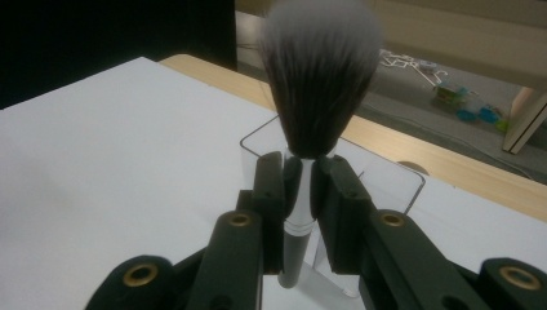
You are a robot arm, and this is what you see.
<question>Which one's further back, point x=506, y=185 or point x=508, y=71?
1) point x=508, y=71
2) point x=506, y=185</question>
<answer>1) point x=508, y=71</answer>
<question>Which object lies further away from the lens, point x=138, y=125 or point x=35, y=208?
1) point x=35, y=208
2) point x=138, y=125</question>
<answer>2) point x=138, y=125</answer>
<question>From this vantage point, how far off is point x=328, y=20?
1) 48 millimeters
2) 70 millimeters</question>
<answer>2) 70 millimeters</answer>
